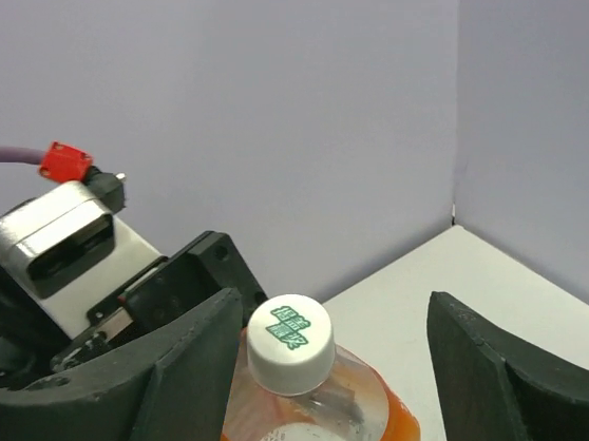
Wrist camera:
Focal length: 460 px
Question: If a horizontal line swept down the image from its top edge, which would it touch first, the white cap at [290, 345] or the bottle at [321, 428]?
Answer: the white cap

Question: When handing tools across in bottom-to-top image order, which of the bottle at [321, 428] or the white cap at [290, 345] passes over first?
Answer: the bottle

